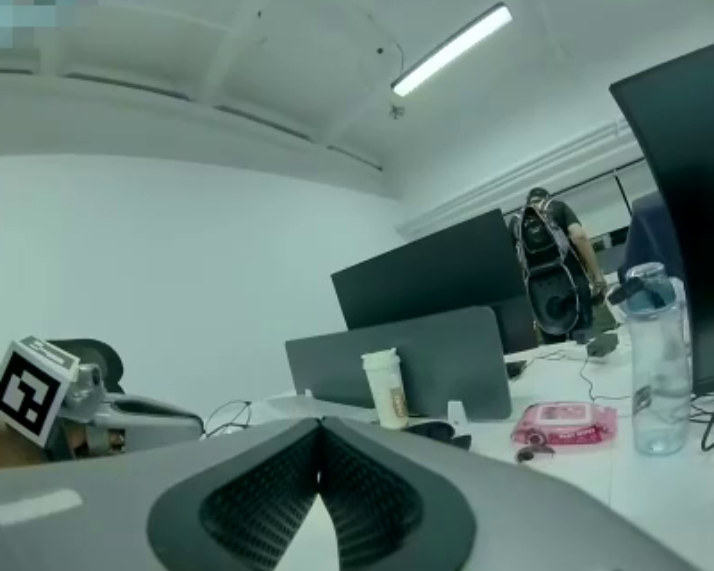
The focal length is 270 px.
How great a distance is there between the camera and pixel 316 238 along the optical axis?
2.635m

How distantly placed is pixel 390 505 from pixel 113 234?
7.002 feet

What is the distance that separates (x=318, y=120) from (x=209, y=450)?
3.674 m

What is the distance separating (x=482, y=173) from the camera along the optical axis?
2972mm

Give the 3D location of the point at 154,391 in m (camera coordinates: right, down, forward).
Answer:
(-1.224, 0.662, 1.313)

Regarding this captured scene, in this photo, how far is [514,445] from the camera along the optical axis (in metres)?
0.418

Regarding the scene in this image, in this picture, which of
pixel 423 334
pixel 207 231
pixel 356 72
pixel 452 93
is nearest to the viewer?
pixel 423 334

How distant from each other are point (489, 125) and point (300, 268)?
8.924 ft

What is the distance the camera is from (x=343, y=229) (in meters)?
2.954

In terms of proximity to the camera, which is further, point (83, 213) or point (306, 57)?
point (306, 57)

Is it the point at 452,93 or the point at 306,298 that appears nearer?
the point at 306,298

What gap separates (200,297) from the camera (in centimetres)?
169.4

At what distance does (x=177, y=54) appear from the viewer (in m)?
1.675

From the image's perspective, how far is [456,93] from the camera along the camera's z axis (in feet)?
9.159

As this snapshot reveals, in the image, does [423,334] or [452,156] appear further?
[452,156]

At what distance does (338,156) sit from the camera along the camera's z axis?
3424 millimetres

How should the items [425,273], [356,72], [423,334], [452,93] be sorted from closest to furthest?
[423,334]
[425,273]
[356,72]
[452,93]

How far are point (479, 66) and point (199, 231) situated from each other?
3309 mm

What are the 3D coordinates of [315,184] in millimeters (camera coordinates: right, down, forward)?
(-453, -1133, 2883)

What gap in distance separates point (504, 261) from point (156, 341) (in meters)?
1.845

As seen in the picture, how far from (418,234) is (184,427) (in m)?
3.727

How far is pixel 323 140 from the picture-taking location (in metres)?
3.177

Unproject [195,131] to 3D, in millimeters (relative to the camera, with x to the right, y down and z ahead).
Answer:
(-1479, -1470, 2050)
